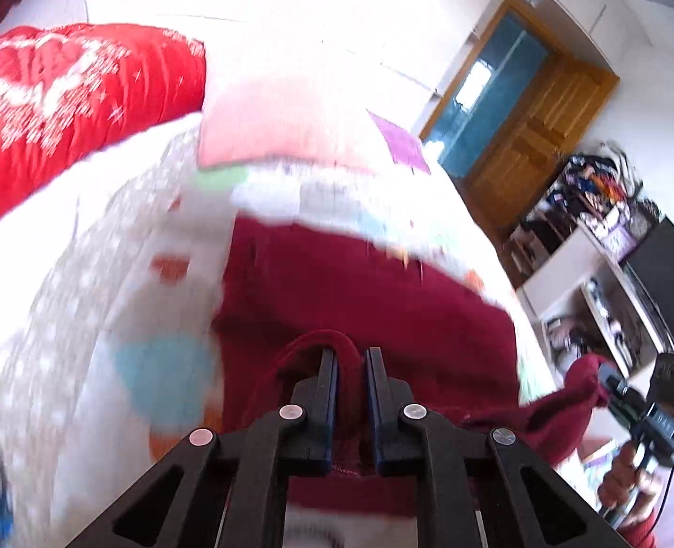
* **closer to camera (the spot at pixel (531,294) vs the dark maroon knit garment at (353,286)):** dark maroon knit garment at (353,286)
